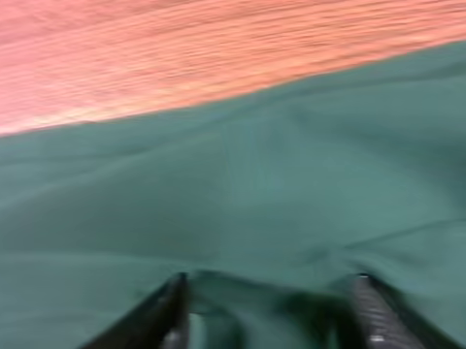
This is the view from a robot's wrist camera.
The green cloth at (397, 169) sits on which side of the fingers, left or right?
right
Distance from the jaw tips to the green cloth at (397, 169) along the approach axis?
approx. 2.4 centimeters
